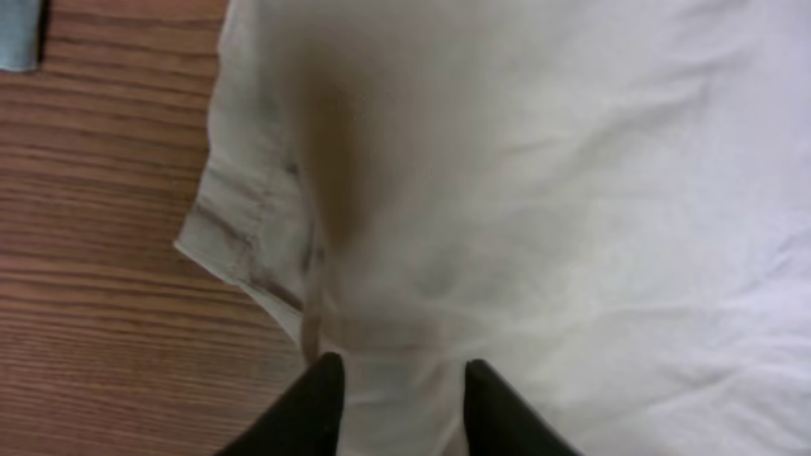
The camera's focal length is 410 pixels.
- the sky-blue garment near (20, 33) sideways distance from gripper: Left: 14 cm.
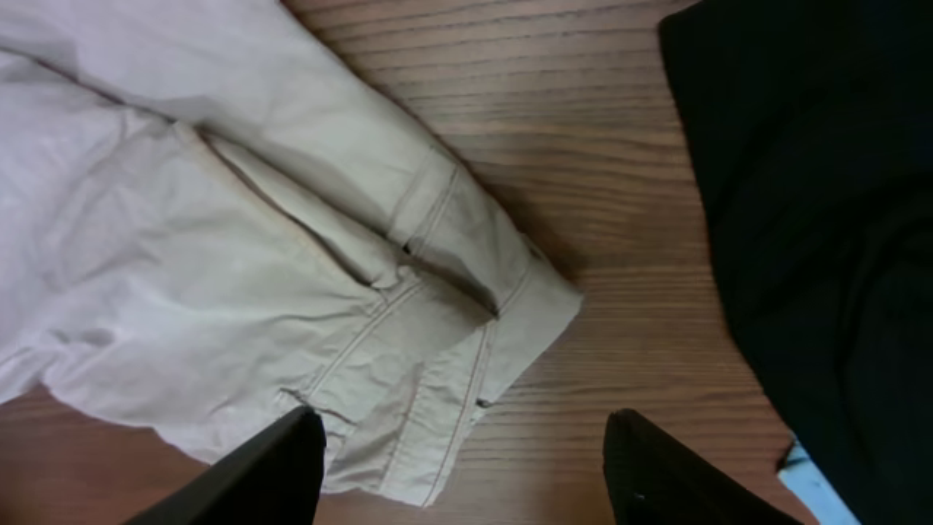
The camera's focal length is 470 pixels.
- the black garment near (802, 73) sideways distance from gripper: Right: 16 cm.
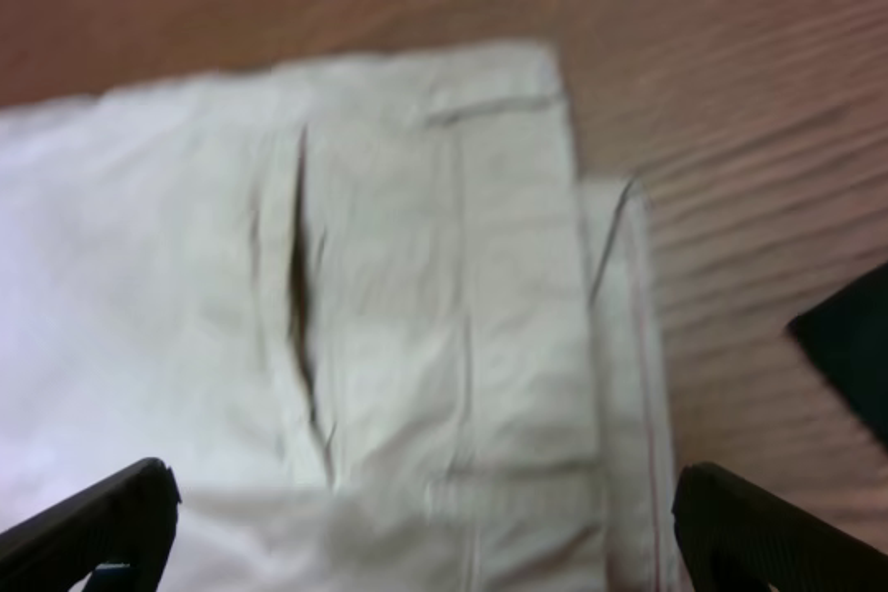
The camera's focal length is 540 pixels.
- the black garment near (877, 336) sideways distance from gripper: Right: 14 cm.
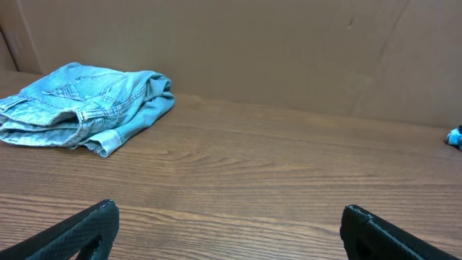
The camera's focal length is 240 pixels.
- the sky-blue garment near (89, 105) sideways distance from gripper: Left: 22 cm.
